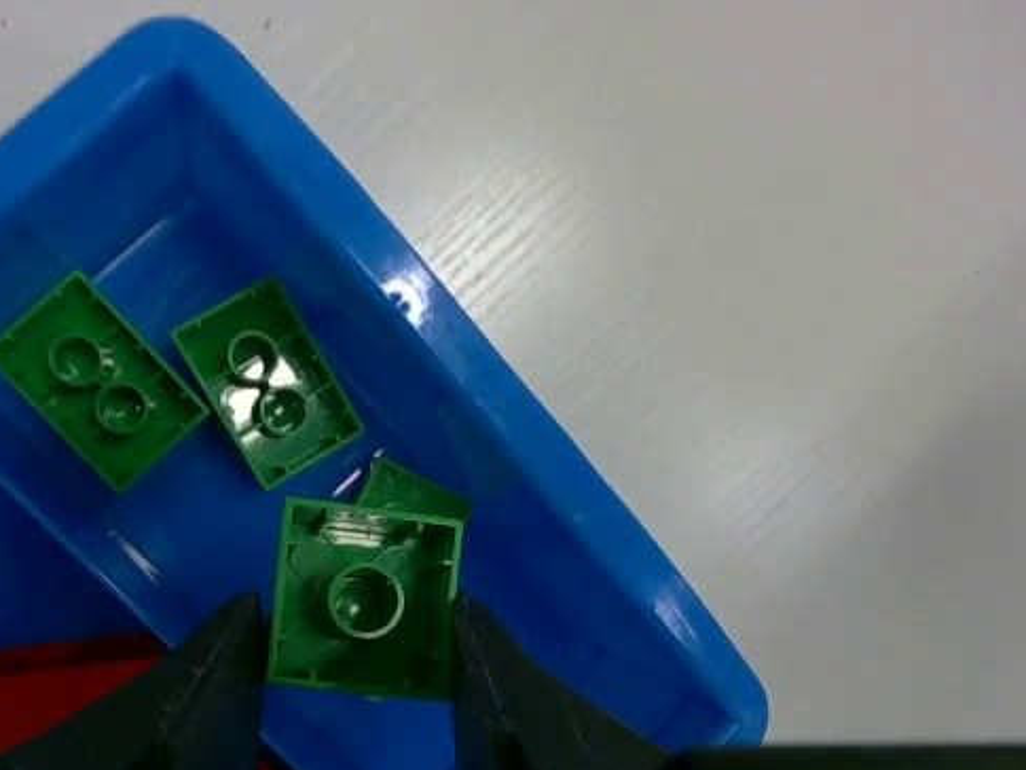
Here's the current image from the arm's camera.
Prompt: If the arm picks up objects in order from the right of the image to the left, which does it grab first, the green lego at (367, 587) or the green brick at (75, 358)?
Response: The green lego

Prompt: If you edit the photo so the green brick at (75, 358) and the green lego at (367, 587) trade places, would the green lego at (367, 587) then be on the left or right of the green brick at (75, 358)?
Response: Left

